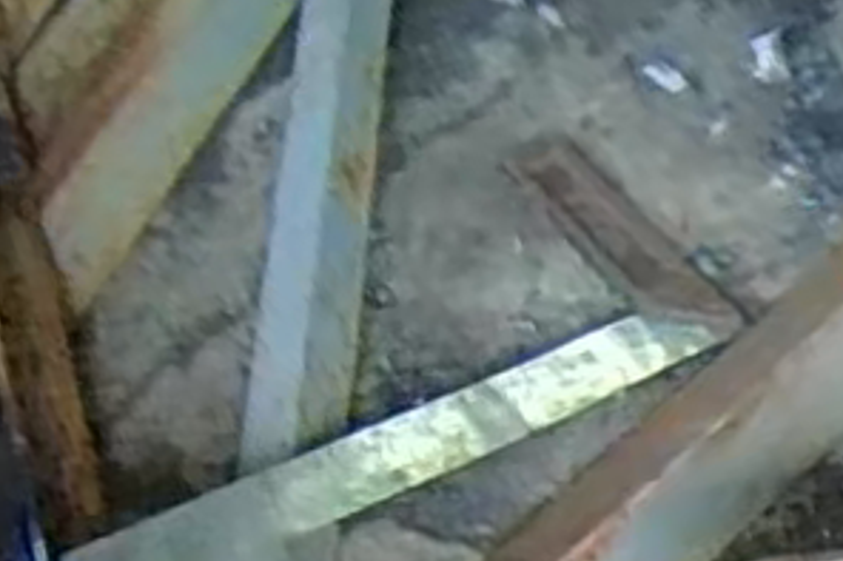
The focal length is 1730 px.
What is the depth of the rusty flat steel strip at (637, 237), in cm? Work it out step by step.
Edge pixels: (533, 140), (729, 334)
Physical size ≈ 10.3 cm
Apparent size = sqrt((729 - 533)^2 + (334 - 140)^2) = 276 px
Depth = focal length * physical size / apparent size = 1730 * 10.3 / 276 = 64.6 cm
